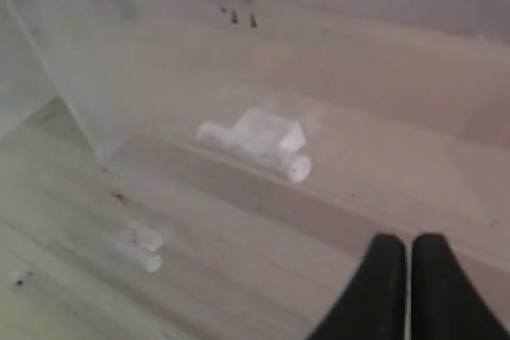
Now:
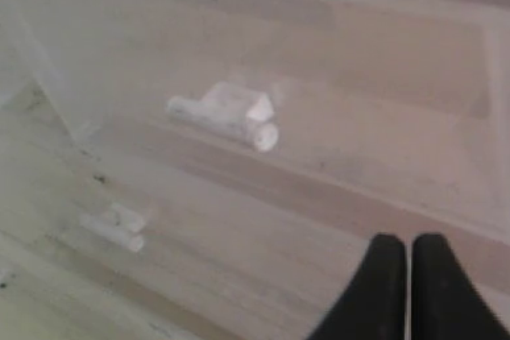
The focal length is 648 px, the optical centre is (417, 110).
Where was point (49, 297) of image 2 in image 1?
[62, 302]
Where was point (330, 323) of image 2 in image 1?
on the gripper
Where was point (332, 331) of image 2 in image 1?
on the gripper
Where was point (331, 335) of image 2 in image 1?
on the gripper
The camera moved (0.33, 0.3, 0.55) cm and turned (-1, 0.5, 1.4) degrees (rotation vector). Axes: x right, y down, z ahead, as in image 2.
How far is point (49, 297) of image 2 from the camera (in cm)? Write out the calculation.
Same point in image 1: (62, 302)
Lens distortion: small
With the camera's turn undone = (62, 302) rotated by (1, -0.5, -1.4) degrees = (61, 299)
Disparity in x = 61 − 49 = 12 px
Pixels from centre = 61 − 417 = -356 px
Depth = (focal length × move right − pixels from centre × move ahead) / disparity = (648 × 0.33 − (-356) × 0.55) / 12 = (213.84 − (-195.8)) / 12 = 409.64 / 12 = 34.1 cm
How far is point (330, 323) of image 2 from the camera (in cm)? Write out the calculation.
Same point in image 1: it moves with the camera, so can't triangulate
Depth ≈ 8.4 cm
